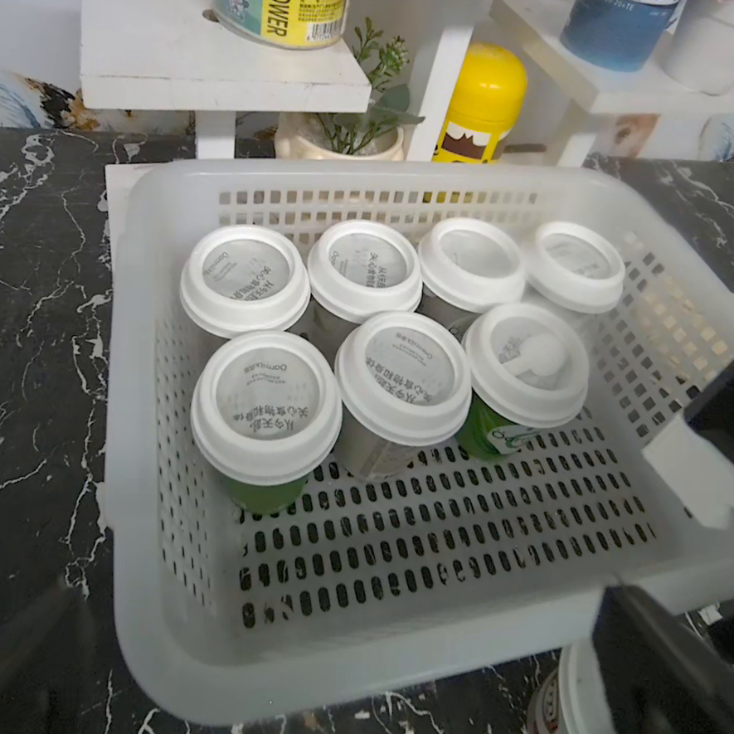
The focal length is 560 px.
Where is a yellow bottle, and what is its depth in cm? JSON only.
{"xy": [489, 93], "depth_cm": 42.0}
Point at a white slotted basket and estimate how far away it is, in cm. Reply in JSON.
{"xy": [444, 570], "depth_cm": 29.8}
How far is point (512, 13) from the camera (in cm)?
43.3
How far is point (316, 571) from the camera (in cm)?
29.1
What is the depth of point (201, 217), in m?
0.335
